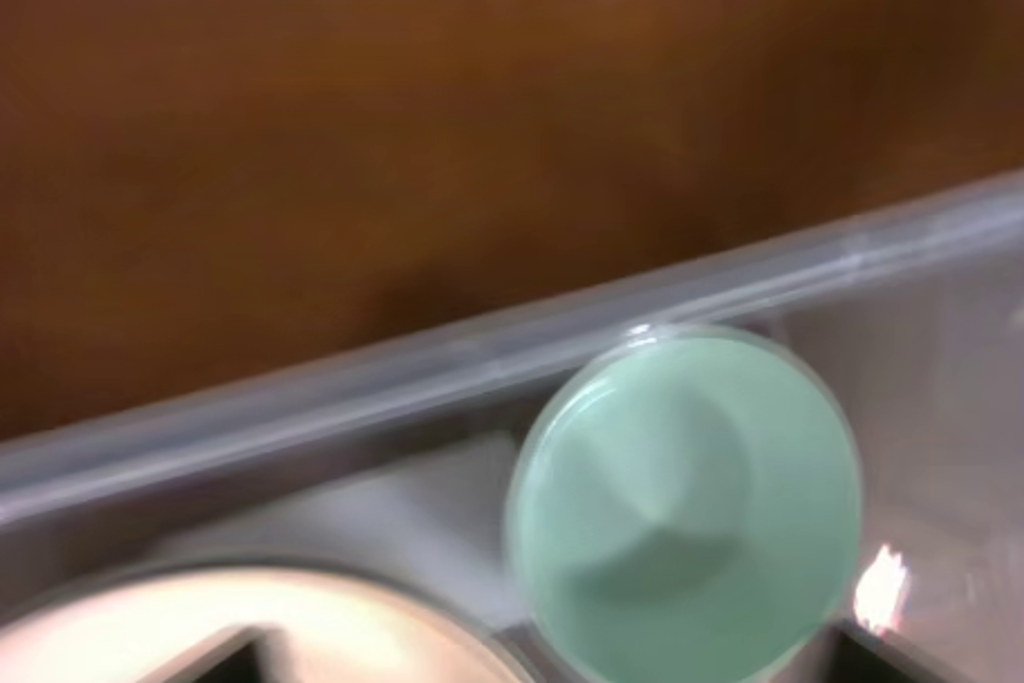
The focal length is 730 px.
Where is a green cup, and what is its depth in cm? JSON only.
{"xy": [684, 513], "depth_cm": 26.5}
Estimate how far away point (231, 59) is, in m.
0.241
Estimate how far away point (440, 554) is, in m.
0.268
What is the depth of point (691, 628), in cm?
25.2
